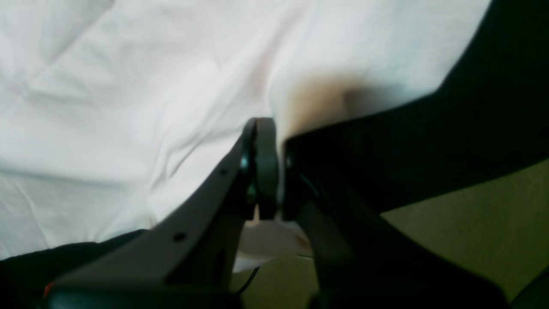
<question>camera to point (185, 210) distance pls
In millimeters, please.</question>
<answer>about 68 millimetres</answer>
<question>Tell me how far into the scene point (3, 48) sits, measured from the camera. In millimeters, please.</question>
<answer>about 136 millimetres</answer>
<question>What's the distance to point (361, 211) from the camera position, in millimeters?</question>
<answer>about 68 millimetres</answer>
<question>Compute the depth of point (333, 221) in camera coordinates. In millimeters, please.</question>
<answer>about 65 millimetres</answer>
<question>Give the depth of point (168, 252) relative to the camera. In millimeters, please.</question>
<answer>about 53 millimetres</answer>
